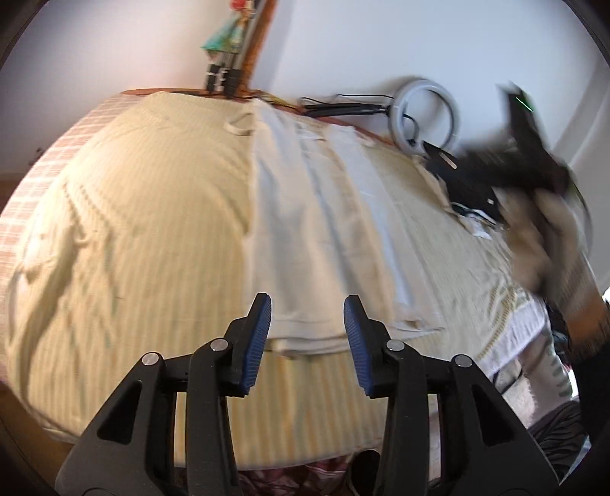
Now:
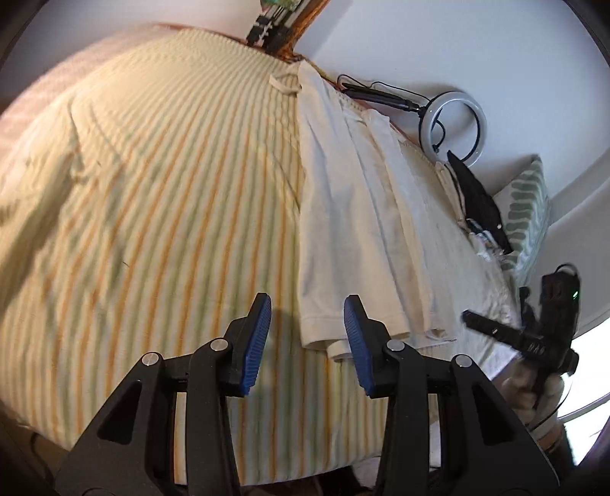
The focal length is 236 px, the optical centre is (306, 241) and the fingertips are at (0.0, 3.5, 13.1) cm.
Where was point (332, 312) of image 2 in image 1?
[278, 316]
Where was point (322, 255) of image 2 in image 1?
[266, 272]
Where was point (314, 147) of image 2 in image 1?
[263, 178]
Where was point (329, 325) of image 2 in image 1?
[272, 327]
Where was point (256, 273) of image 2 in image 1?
[213, 294]
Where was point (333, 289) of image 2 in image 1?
[279, 298]
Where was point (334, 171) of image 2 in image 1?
[284, 195]
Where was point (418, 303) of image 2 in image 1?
[383, 298]
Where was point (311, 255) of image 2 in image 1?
[255, 273]
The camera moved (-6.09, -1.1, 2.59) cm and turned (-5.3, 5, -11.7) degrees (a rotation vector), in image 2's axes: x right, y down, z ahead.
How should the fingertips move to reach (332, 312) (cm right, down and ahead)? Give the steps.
Same point in image 1: (278, 316)
Lens distortion: small
With the camera's turn undone = (278, 316) rotated by (5.3, -5, 11.7) degrees = (245, 285)
Shift in x = 245 − 332 = -87 px
Pixels from centre = 245 − 306 = -61 px
Depth = (focal length × move right − pixels from centre × move ahead) / shift = (236 × (-6.09) − (-61) × 2.59) / (-87) = (-1437.24 − (-157.99)) / (-87) = -1279.25 / (-87) = 14.7 cm
Right of the camera ≈ 1.7 cm
Down from the camera ≈ 4.6 cm
Offset = (right, down, depth) − fingertips = (1.7, 4.6, 14.7) − (0.0, 3.5, 13.1) = (1.7, 1.1, 1.6) cm
Is that point where the fingertips would close? maybe
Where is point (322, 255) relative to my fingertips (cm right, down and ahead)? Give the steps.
Same point in image 1: (266, 272)
Lens distortion: small
With the camera's turn undone = (266, 272) rotated by (5.3, -5, 11.7) degrees = (242, 240)
Shift in x = 242 − 322 = -80 px
Pixels from centre = 242 − 306 = -64 px
Depth = (focal length × move right − pixels from centre × move ahead) / shift = (236 × (-6.09) − (-64) × 2.59) / (-80) = (-1437.24 − (-165.76)) / (-80) = -1271.48 / (-80) = 15.9 cm
Right of the camera = (x − centre x) × depth / focal length = (322 − 306) × 15.9 / 236 = 1.1 cm
Down from the camera = (y − centre y) × depth / focal length = (255 − 241) × 15.9 / 236 = 0.9 cm
Offset = (right, down, depth) − fingertips = (1.1, 0.9, 15.9) − (0.0, 3.5, 13.1) = (1.1, -2.6, 2.8) cm
Is that point where the fingertips would close? no
